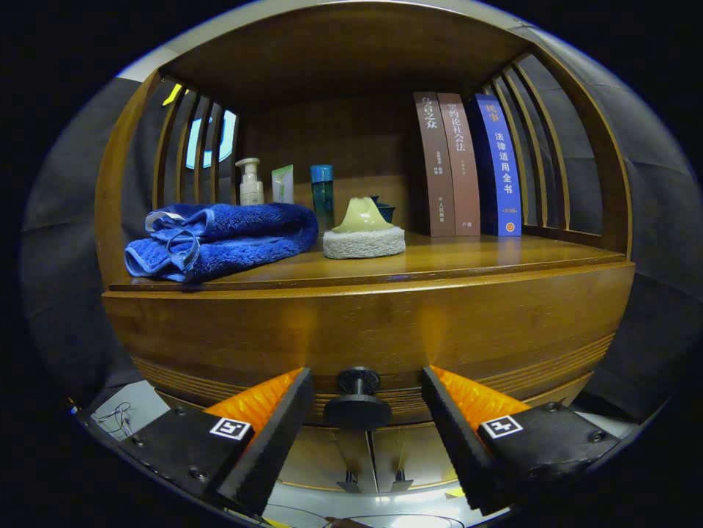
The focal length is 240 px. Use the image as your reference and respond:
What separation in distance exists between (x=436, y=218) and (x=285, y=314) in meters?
0.253

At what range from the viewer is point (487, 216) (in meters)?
0.301

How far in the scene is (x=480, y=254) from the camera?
16.4 centimetres

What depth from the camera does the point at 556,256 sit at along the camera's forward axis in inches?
5.40

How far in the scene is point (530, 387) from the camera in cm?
12.3

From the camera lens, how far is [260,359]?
0.440 ft

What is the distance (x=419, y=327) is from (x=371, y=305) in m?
0.030

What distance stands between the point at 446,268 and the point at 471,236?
19.9cm

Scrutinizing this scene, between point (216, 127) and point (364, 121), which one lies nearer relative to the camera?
point (216, 127)

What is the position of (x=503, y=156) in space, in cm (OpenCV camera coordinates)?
(20.6, -17.6, 25.2)

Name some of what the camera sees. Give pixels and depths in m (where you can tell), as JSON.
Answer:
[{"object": "soft blue towel", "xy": [221, 238], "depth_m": 0.179}, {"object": "table", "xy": [481, 257]}, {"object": "drawer", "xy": [364, 330], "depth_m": 0.124}]

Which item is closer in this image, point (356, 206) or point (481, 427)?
point (481, 427)

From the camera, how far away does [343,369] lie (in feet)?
0.428

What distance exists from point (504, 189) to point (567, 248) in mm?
143

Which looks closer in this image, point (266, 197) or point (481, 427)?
point (481, 427)

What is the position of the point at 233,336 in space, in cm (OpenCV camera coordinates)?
(-7.6, 5.1, 13.2)

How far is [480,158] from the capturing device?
285 mm

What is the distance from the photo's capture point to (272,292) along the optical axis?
132 mm
